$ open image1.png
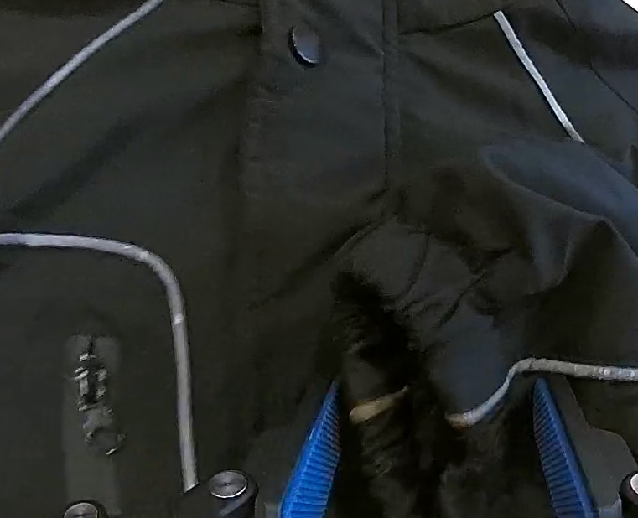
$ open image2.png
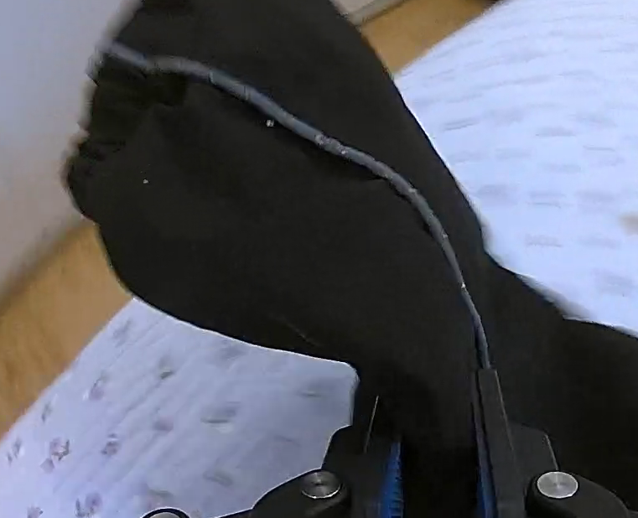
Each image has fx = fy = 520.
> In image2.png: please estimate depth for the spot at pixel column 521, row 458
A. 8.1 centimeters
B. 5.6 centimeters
A
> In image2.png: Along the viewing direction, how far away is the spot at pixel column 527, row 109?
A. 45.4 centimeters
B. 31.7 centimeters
B
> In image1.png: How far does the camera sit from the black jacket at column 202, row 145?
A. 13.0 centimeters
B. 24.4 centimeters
A
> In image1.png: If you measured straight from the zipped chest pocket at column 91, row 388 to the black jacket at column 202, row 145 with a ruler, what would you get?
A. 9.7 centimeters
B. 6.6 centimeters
B
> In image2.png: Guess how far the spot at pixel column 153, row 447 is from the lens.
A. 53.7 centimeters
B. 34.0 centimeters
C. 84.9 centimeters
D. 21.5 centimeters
D
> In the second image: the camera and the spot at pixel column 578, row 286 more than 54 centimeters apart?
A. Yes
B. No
B
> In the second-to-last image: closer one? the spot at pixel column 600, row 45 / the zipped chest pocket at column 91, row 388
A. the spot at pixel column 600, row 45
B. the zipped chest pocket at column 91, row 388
B
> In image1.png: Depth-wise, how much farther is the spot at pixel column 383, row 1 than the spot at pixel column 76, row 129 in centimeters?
2.3 centimeters.
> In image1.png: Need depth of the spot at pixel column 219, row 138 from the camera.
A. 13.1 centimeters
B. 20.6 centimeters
A
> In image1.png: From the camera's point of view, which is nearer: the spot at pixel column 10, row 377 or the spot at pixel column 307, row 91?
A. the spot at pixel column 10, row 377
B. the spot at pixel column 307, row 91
A
